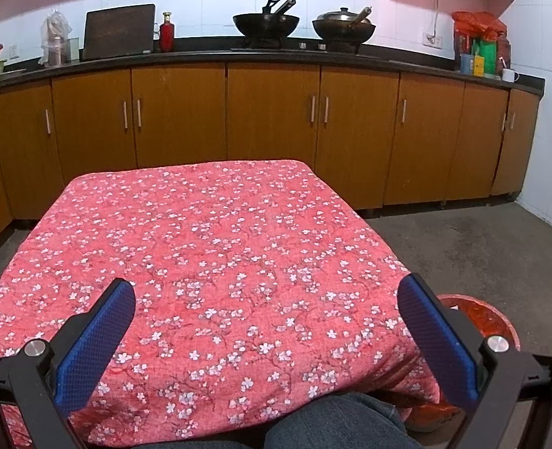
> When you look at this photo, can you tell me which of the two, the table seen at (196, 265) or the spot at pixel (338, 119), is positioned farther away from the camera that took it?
spot at pixel (338, 119)
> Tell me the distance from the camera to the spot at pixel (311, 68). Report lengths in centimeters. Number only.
114.4
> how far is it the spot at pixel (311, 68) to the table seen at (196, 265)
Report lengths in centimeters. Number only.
104.2
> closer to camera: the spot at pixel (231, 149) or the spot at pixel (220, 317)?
spot at pixel (220, 317)
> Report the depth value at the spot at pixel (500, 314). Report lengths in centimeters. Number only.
58.3
